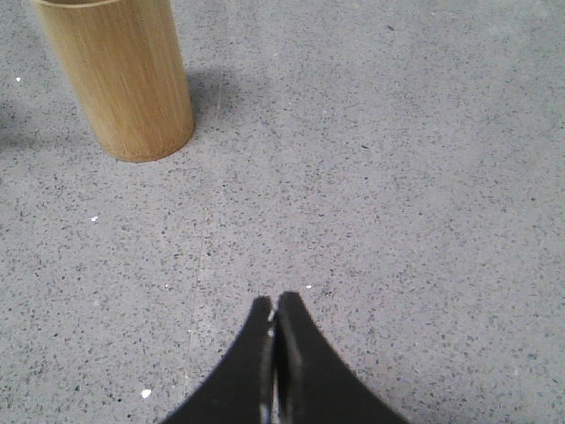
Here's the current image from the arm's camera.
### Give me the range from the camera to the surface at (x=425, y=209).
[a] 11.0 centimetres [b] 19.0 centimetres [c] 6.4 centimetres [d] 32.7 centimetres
d

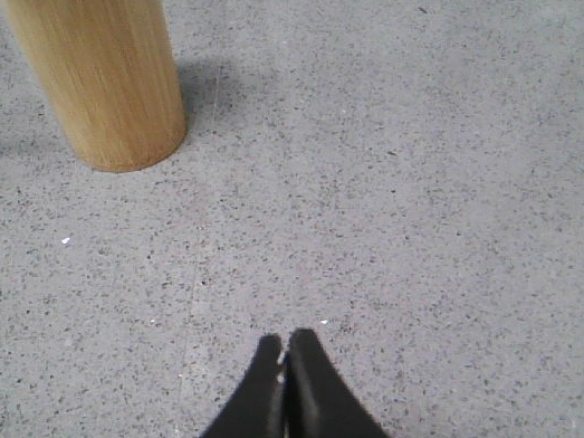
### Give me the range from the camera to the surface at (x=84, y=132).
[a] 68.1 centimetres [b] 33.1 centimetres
b

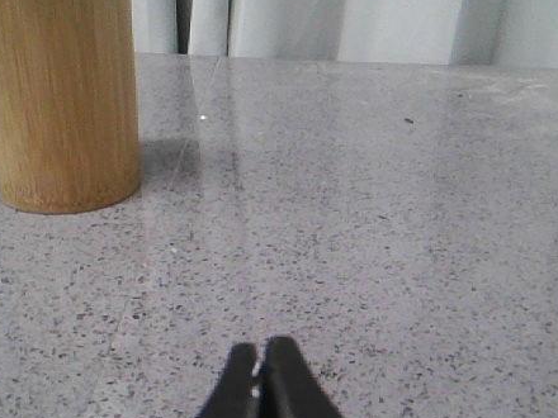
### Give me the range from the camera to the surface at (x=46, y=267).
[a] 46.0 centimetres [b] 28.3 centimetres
b

